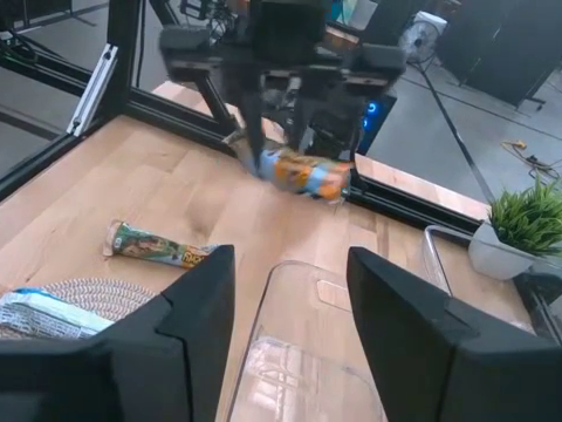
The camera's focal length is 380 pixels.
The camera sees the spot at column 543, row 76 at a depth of 451.7 centimeters.
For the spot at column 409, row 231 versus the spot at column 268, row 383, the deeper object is the spot at column 409, row 231.
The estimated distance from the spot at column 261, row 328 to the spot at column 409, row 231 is 35.1 centimeters.
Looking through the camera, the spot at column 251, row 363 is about 37.0 centimeters away.
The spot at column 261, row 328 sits 40.5 centimeters from the camera.
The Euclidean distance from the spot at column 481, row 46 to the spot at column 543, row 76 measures 76.2 centimeters.
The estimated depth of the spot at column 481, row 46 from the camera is 460.4 centimeters.
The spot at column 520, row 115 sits 494.3 centimeters from the camera.
